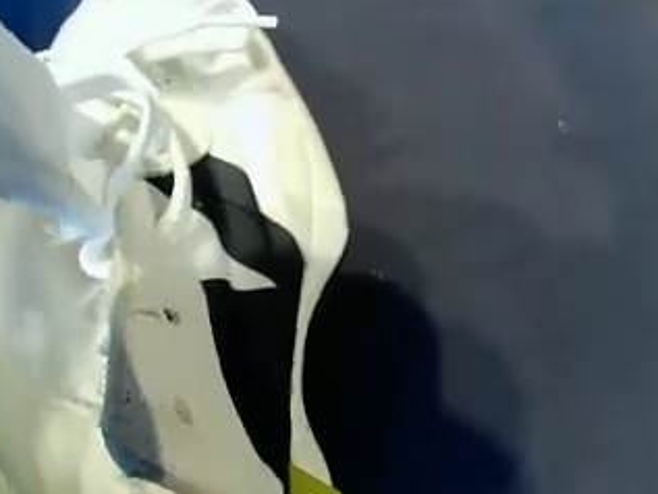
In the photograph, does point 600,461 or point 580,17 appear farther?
point 580,17

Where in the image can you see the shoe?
(15, 337)

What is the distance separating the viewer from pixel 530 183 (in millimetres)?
179

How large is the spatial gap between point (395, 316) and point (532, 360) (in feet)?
0.209

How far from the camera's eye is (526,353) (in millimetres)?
168

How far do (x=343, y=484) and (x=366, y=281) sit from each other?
0.085 meters

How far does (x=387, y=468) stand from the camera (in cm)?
16.2

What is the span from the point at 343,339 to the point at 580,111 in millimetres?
160

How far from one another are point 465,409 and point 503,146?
0.374 ft

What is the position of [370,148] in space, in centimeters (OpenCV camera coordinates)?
(1.8, -4.2, 18.1)

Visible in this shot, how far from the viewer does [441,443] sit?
16.3 cm

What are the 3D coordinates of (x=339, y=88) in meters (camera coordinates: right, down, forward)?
(0.006, -0.071, 0.185)

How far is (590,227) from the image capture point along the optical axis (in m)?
0.176

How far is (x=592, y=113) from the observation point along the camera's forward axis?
184 mm

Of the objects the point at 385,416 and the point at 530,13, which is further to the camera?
the point at 530,13

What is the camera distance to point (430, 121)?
183 mm

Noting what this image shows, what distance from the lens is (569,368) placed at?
0.167 m
